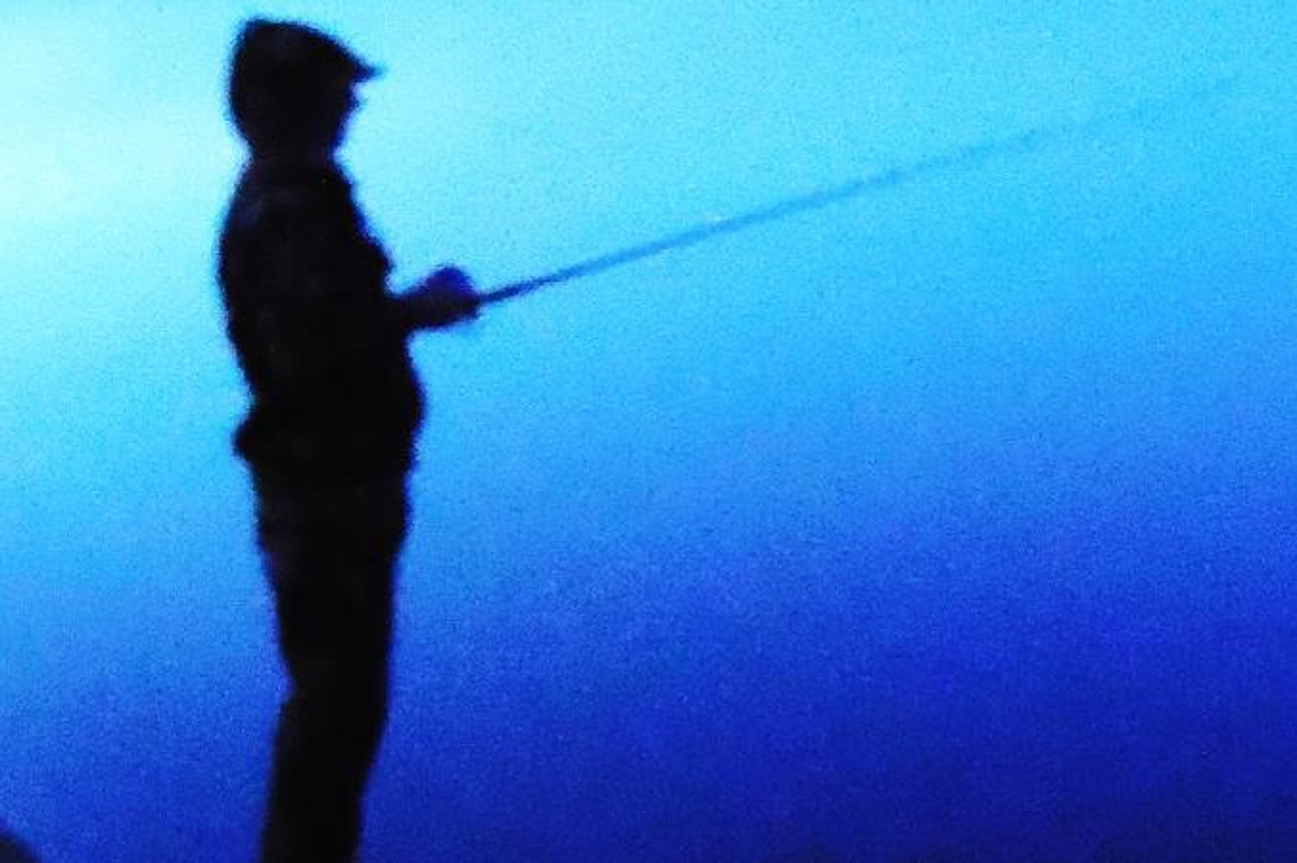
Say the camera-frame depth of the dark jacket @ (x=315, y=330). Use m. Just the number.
4.24

